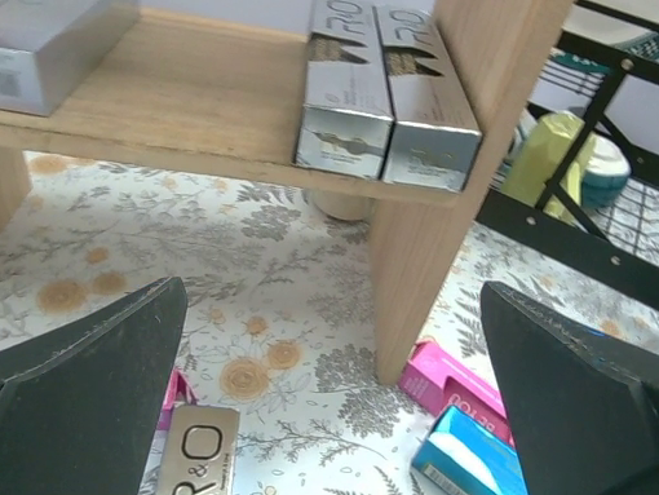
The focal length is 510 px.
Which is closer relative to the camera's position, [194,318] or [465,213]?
[465,213]

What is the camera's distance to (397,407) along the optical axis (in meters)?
0.430

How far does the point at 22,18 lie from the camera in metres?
0.280

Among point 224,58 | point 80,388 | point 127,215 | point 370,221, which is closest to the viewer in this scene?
point 80,388

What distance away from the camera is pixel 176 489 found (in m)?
0.319

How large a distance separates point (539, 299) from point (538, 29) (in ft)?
1.255

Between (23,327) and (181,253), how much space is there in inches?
5.94

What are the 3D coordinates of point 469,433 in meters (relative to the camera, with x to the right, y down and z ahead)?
(0.102, 0.135, 0.370)

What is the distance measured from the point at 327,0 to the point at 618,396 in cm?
37.1

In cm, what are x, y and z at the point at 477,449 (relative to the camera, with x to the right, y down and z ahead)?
(10.5, 14.3, 36.2)

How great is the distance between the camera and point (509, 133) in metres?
0.268

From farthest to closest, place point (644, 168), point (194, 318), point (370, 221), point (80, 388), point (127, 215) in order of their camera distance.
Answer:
point (644, 168)
point (370, 221)
point (127, 215)
point (194, 318)
point (80, 388)

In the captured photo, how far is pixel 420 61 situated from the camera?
1.046ft

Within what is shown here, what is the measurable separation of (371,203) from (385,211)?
0.266ft

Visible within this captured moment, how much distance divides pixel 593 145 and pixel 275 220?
0.375 metres

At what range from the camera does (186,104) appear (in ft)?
1.034

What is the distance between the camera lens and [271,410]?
1.344 feet

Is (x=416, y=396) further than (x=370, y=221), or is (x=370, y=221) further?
(x=370, y=221)

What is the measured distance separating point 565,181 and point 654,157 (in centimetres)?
25.2

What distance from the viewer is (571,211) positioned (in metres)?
0.534

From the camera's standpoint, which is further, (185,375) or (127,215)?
(127,215)

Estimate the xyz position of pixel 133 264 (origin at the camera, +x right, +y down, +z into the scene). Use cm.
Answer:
(-19.0, 1.6, 49.4)

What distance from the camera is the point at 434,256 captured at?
0.338m
